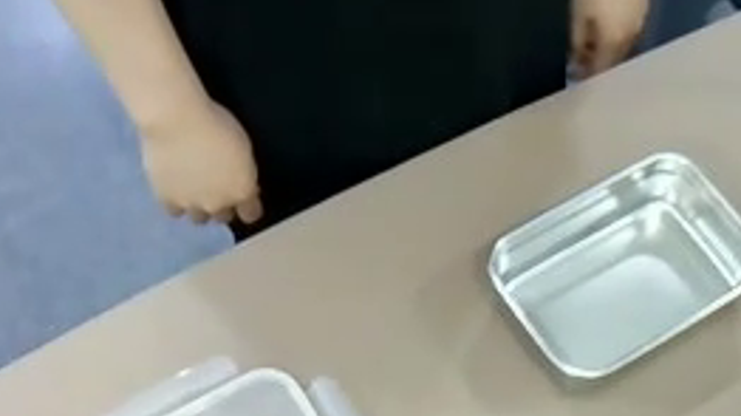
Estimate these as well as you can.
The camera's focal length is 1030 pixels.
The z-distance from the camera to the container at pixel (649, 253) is 31 in.
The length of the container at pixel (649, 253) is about 7 in.
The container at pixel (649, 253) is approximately 5 in in width.
